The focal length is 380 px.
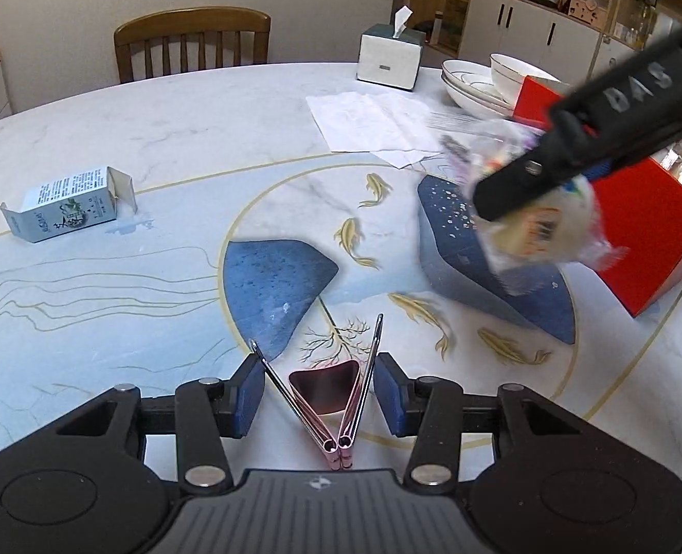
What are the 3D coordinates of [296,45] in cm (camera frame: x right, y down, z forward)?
(-13.6, -75.9, 109.3)

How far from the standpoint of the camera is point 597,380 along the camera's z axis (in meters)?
0.200

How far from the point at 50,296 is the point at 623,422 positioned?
1.188 feet

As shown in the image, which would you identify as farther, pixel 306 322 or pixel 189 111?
pixel 189 111

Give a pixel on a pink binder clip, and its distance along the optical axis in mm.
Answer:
[328, 391], 160 mm

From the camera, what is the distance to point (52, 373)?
0.155m

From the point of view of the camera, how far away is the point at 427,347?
204mm

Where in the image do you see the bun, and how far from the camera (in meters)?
(544, 226), 0.139 meters

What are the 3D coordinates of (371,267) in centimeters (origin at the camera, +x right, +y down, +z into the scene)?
(1.9, -0.6, 24.2)

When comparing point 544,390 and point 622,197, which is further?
point 622,197

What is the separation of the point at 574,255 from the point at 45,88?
4.117 ft

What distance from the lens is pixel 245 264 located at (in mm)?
229

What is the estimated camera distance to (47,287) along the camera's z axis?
191mm

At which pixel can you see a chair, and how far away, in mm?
(192, 23), 853 mm

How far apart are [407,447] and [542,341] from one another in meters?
0.117

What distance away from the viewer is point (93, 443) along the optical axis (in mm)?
59

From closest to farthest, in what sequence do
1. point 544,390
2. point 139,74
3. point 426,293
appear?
point 544,390 → point 426,293 → point 139,74

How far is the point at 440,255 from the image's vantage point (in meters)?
0.259

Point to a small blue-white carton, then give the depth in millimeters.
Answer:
(66, 203), 209 millimeters

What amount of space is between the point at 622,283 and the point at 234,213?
1.003 feet

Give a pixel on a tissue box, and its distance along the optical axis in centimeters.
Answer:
[390, 59], 47.5 centimeters

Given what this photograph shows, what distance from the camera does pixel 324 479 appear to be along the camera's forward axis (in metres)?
0.060

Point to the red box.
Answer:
[652, 236]
